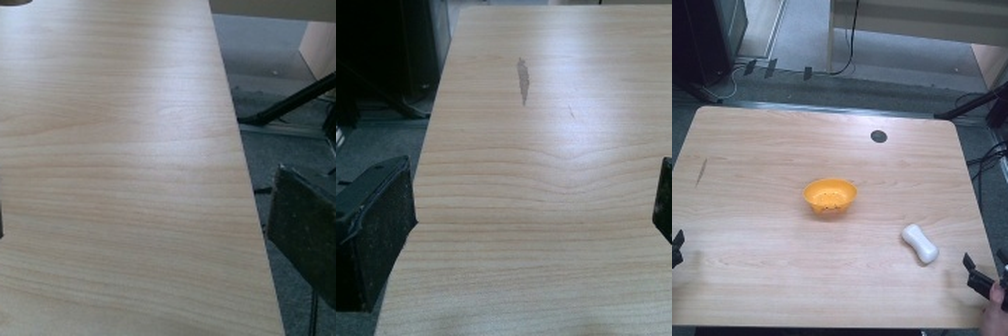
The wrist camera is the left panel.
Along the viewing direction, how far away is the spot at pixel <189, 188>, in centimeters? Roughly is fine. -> Estimated at 18 centimeters.
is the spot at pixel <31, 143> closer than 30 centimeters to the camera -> yes
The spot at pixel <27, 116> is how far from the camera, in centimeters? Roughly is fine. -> It's about 21 centimeters away.
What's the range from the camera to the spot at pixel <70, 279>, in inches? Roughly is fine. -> Around 5 inches.
